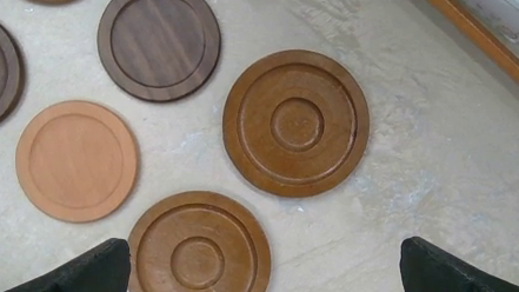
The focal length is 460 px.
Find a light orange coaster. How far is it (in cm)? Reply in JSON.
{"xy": [75, 150], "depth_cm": 34.1}
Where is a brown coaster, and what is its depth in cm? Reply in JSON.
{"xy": [198, 246], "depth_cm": 34.9}
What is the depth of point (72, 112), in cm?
33.9
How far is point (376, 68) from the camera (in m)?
0.354
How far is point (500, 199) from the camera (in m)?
0.365
